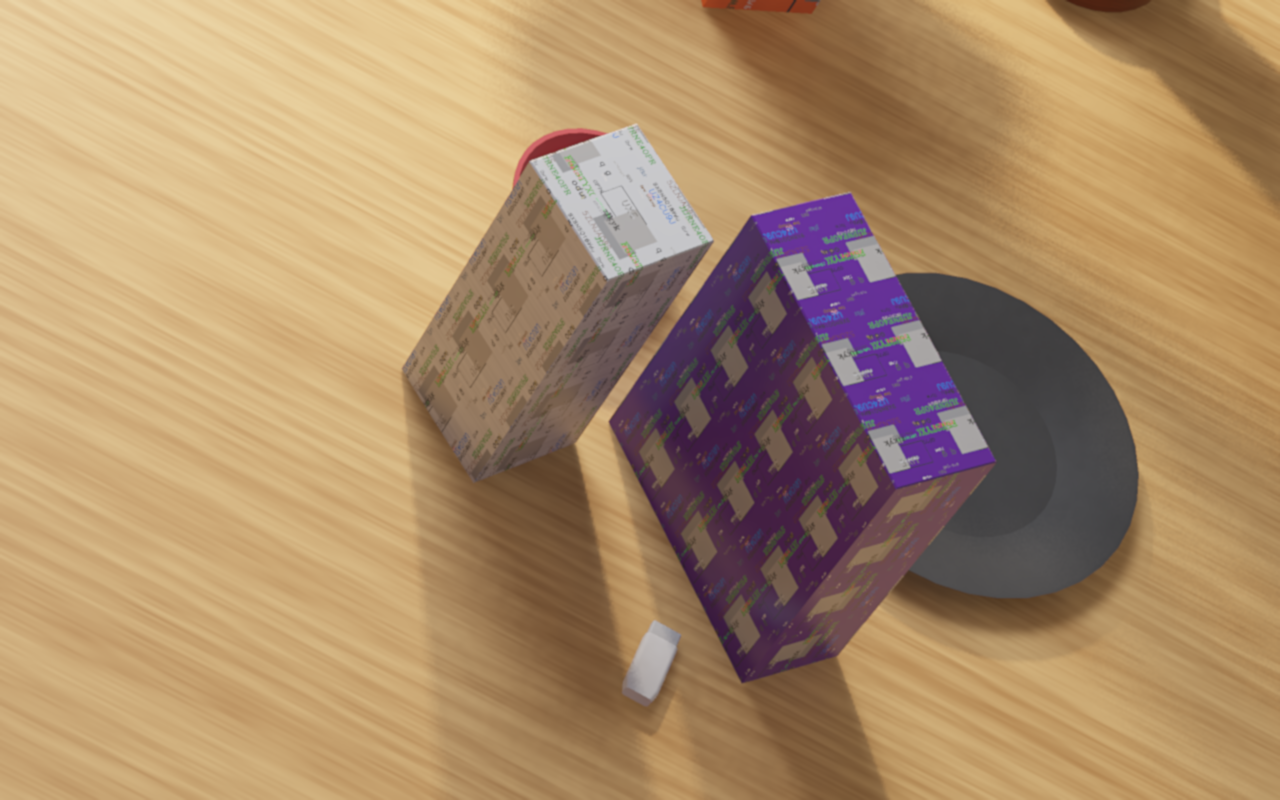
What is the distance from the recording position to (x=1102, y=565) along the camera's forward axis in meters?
2.81

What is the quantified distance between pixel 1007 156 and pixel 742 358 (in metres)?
0.39

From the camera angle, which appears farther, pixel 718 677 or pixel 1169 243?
pixel 1169 243

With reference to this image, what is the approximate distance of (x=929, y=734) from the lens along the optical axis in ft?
8.94

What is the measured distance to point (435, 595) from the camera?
2.65 m

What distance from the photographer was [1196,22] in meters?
3.08

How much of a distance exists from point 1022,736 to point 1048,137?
1.361 ft

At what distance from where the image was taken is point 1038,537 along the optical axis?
281.3 cm

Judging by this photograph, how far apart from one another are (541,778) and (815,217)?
32.4 cm

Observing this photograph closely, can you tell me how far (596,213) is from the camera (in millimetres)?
2561

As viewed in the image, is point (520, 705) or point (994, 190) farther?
point (994, 190)

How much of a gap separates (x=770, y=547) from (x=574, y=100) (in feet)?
1.15

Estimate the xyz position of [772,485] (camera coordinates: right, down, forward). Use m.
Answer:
(0.069, 0.045, 2.629)

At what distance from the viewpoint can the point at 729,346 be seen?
8.646 ft

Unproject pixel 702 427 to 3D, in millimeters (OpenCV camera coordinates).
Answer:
(33, 15, 2674)

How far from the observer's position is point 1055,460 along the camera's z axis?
112.25 inches
